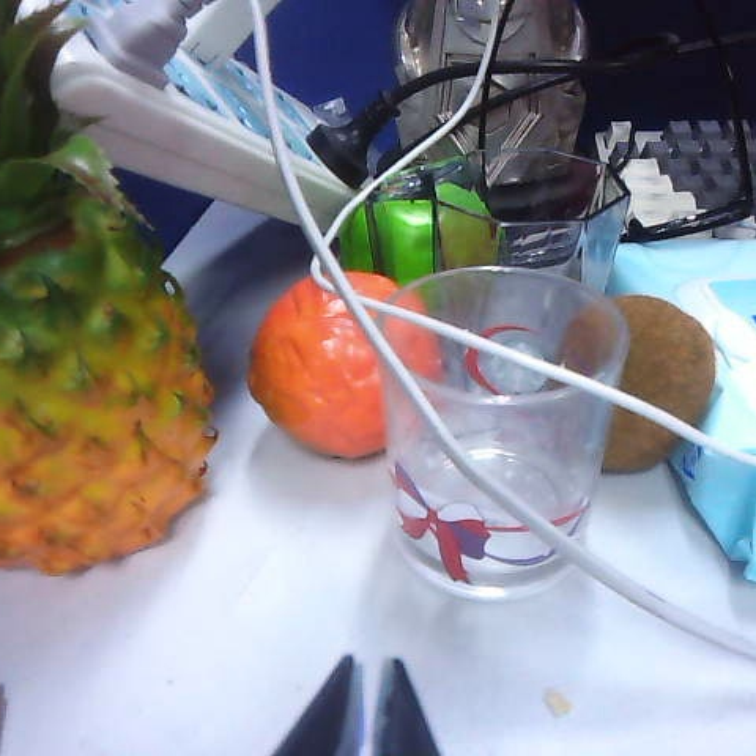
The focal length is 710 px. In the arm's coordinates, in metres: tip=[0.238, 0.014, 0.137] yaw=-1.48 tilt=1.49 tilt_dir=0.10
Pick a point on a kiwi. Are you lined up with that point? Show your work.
Kiwi: at (657, 378)
Going straight down, the gripper lands: below the image
Error right in the image ≈ 0.083 m
Error up in the image ≈ 0.161 m
Image right, in the arm's axes = (cos(yaw), sin(yaw)) = (cos(-1.48), sin(-1.48)) = (0.091, -0.996)
Image up, in the arm's axes = (-sin(yaw), cos(yaw)) = (0.996, 0.091)
Move = error right × image right + error up × image up = 0.083 × (0.091, -0.996) + 0.161 × (0.996, 0.091) = (0.168, -0.068) m
New position = tip + move = (0.238, 0.014) + (0.168, -0.068) = (0.406, -0.054) m
Distance to move = √(0.168² + (-0.068)²) = 0.181 m
Lined up (within 0.02 m)? 0.181 ≥ 0.02, so no
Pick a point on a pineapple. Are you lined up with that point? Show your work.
Pineapple: at (51, 345)
Going straight down, the gripper lands: below the image
Error right in the image ≈ -0.105 m
Error up in the image ≈ 0.117 m
Image right, in the arm's axes = (cos(yaw), sin(yaw)) = (cos(-1.48), sin(-1.48)) = (0.091, -0.996)
Image up, in the arm's axes = (-sin(yaw), cos(yaw)) = (0.996, 0.091)
Move = error right × image right + error up × image up = -0.105 × (0.091, -0.996) + 0.117 × (0.996, 0.091) = (0.107, 0.115) m
New position = tip + move = (0.238, 0.014) + (0.107, 0.115) = (0.345, 0.129) m
Distance to move = √(0.107² + 0.115²) = 0.157 m
Lined up (within 0.02 m)? 0.157 ≥ 0.02, so no
